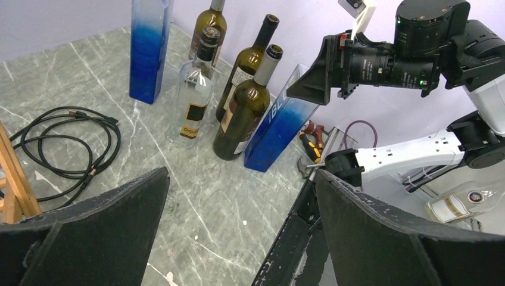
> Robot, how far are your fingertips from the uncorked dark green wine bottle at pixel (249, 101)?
The uncorked dark green wine bottle at pixel (249, 101) is 347 millimeters away.
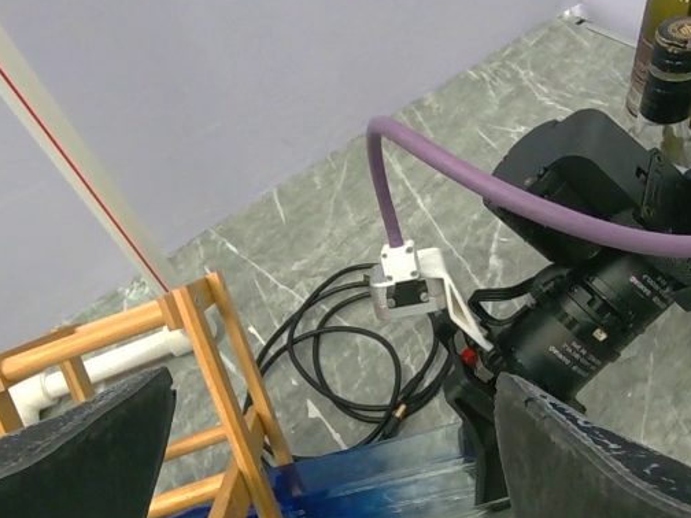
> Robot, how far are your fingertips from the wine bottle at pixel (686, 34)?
The wine bottle at pixel (686, 34) is 288 millimeters away.
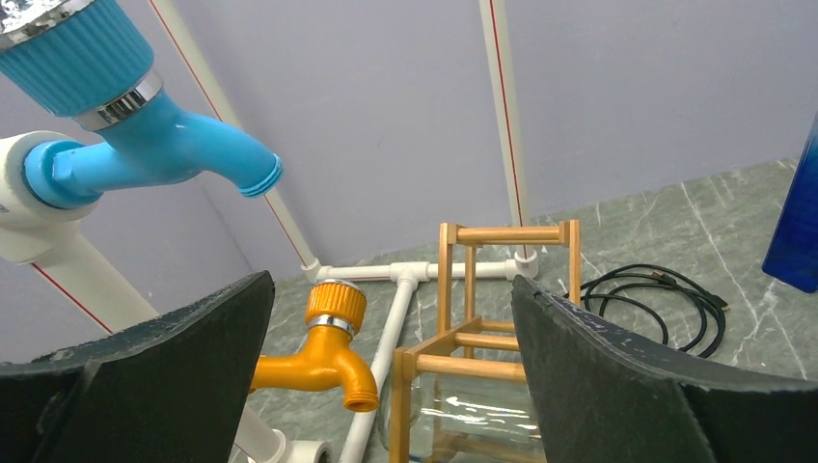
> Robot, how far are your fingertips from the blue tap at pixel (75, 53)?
The blue tap at pixel (75, 53) is 115 millimeters away.
